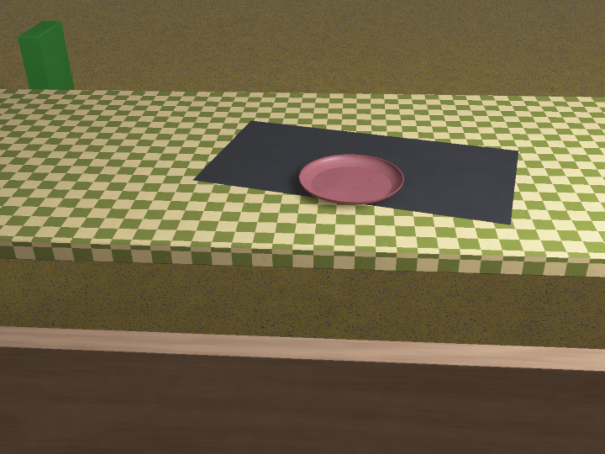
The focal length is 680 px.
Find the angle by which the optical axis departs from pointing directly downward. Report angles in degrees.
59
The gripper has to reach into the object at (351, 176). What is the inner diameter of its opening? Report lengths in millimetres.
143
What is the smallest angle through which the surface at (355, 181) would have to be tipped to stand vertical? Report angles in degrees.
90
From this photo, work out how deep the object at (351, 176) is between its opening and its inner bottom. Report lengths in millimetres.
12
